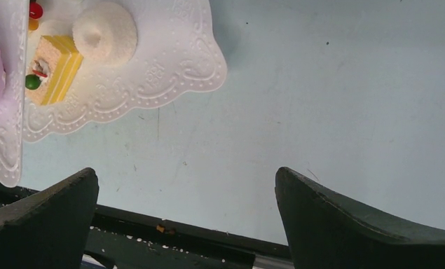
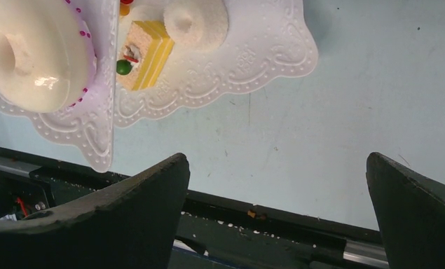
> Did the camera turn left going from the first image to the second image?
yes
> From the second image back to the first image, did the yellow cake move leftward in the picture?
yes
